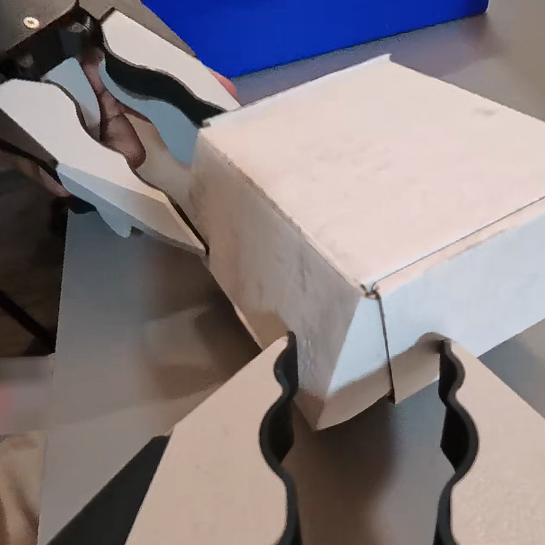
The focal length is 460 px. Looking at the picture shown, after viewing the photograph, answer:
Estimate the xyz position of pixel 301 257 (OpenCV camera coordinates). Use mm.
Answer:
(10, -4, 155)

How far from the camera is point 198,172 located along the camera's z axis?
0.772 feet

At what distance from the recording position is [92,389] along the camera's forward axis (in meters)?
0.252

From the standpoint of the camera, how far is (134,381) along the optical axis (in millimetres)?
250

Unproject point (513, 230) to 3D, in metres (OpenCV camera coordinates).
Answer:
(0.072, -0.013, 0.133)

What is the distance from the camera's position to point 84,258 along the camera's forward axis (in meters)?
0.329

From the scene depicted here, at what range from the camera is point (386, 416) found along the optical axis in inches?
7.77

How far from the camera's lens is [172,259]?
0.309 m

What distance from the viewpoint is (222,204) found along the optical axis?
214 millimetres

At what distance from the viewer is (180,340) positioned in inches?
10.28

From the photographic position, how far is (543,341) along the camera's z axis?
0.202 meters
